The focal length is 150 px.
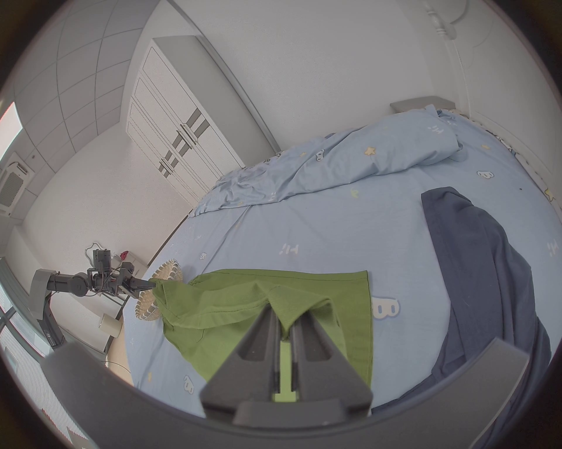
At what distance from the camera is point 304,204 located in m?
0.461

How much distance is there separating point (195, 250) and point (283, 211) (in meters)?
0.462

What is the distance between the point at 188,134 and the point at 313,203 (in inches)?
56.63

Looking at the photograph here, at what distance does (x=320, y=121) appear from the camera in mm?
1173

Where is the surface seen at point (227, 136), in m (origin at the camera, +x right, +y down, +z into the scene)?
(-0.434, -0.724, 1.106)

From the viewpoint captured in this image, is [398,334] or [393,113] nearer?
[398,334]

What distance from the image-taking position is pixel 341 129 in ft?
3.748

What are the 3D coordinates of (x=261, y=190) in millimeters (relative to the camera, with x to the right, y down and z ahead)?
(-79, -143, 625)

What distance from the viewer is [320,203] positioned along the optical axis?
42.4cm

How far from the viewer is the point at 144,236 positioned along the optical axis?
243.3cm

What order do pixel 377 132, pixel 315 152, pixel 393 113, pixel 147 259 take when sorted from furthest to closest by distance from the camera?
pixel 147 259
pixel 393 113
pixel 315 152
pixel 377 132

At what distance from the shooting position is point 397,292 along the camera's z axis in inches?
7.10

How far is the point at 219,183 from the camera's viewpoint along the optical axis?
1094mm

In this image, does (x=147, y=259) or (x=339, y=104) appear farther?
(x=147, y=259)

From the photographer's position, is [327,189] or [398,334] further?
[327,189]

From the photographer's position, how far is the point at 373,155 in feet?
1.191

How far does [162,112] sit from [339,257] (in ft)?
6.169

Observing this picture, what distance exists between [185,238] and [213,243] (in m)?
0.428

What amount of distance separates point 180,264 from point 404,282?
818 mm

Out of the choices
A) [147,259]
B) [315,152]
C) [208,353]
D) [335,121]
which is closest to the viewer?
[208,353]

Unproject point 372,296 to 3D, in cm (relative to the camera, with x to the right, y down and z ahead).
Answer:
(14.2, 11.0, 19.9)

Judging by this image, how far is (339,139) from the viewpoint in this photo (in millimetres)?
508

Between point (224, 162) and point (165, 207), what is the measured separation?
93.83 inches
